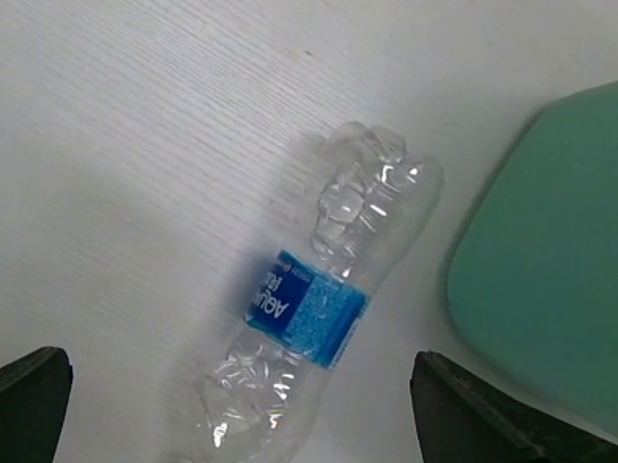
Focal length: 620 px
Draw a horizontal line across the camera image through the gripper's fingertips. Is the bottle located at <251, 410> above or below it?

The bottle located at <251, 410> appears below the gripper's fingertips in the camera image.

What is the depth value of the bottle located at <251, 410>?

It's roughly 0.368 metres from the lens.

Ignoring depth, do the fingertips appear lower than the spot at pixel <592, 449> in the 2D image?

No.

